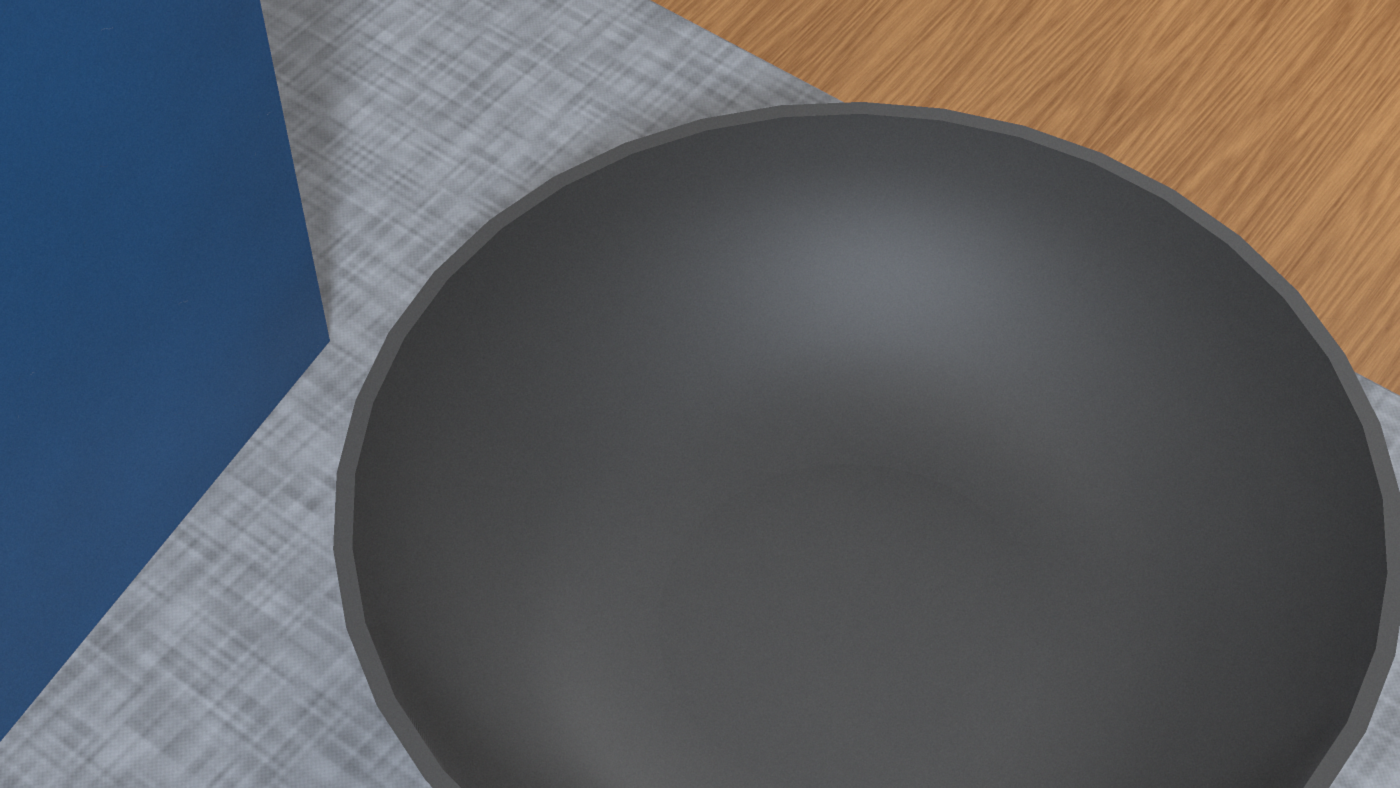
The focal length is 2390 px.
Check: the bowl at (x=866, y=478) nearer than 30 inches to camera? Yes or no? Answer: Yes.
what is distance between the bowl at (x=866, y=478) and the spot at pixel (x=3, y=707)
Report lengths in inches. Leave out the unit. Answer: 6.1
Distance of the spot at pixel (x=357, y=613) from the lens? Report lengths in inches. Leave out the unit. Answer: 14.5
Need depth of the spot at pixel (x=907, y=446) from the camera. Report lengths in inches. Leave out the unit. Answer: 17.2
Are the camera and the spot at pixel (x=1243, y=126) separated by more than 100 inches? Yes or no? Answer: No.
Give me the depth of the spot at pixel (x=1116, y=669). Report lengths in inches. Leave out the unit. Answer: 16.0
Report the depth value at the spot at pixel (x=1227, y=549). Report lengths in inches. Leave out the unit. Answer: 16.1
What's the camera's distance to the spot at pixel (x=203, y=298)? Report lengths in inches. Leave out the unit. Answer: 16.1
